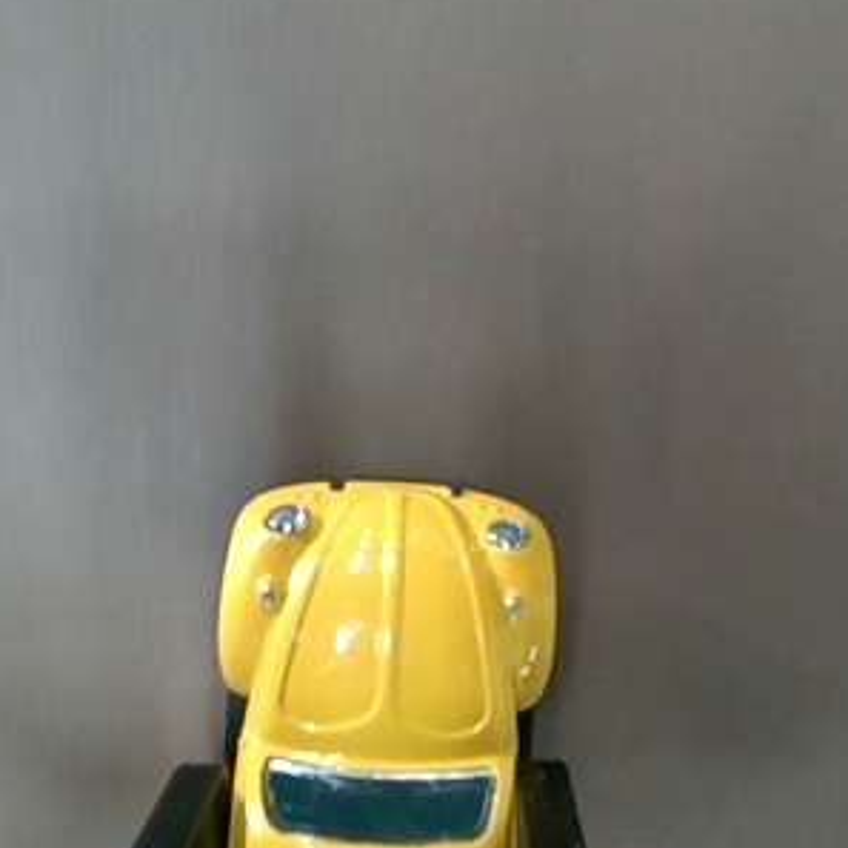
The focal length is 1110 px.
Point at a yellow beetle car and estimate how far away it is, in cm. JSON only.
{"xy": [386, 606], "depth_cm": 14.2}
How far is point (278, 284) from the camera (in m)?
0.157
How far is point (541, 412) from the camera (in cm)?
16.2
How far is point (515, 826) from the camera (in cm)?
14.5
